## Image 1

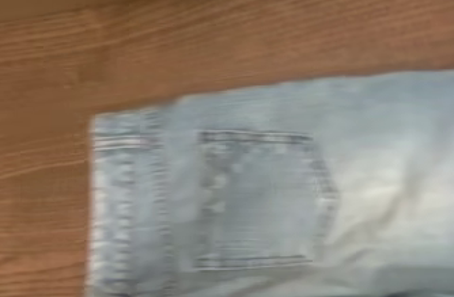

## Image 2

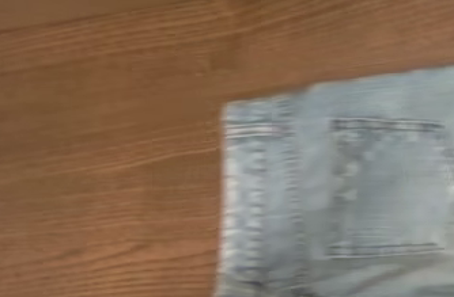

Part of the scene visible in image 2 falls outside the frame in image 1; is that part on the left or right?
left

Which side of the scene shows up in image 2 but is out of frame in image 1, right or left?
left

